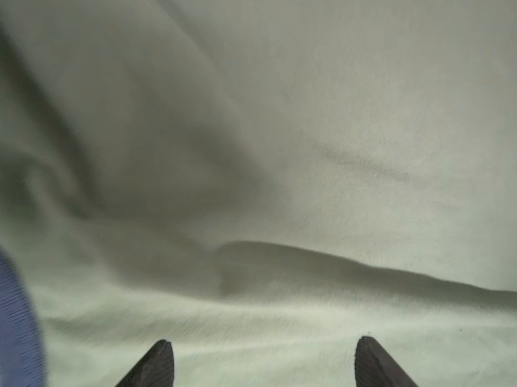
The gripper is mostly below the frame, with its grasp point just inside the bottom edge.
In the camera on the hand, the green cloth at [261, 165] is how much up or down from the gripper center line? Up: 40 mm.
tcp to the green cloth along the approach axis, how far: 76 mm.
